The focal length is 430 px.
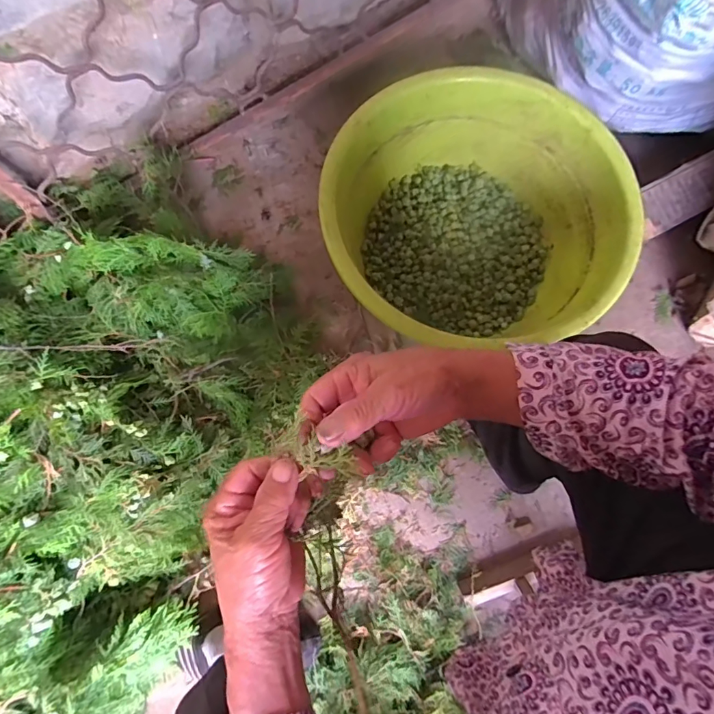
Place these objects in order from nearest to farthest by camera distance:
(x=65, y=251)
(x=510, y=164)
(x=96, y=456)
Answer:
(x=96, y=456) → (x=65, y=251) → (x=510, y=164)

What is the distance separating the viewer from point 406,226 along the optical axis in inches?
30.36

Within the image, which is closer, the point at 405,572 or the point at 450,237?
the point at 405,572

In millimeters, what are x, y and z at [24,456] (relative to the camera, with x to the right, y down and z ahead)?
(-441, 132, 572)

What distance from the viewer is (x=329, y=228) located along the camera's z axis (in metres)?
0.609

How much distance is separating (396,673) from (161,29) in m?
1.031

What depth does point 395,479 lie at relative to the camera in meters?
0.719

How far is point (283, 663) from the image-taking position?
0.911 ft

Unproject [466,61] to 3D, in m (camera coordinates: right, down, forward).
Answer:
(0.227, -0.610, 0.896)

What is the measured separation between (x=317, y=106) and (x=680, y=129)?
0.664m

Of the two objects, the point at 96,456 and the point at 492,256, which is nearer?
the point at 96,456

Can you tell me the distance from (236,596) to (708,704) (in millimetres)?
254

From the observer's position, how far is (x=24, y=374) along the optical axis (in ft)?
1.954

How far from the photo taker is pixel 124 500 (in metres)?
0.588

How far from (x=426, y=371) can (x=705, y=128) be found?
0.861m

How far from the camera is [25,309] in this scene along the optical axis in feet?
2.109

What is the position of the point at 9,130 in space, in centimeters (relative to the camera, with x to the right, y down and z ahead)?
(-54.5, -35.5, 67.9)

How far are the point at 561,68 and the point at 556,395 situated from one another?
736 mm

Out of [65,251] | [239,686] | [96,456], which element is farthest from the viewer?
[65,251]

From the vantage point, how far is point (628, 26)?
599 millimetres

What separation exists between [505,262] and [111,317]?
2.146 ft

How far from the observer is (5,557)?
1.765ft

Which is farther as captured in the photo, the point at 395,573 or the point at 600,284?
the point at 395,573
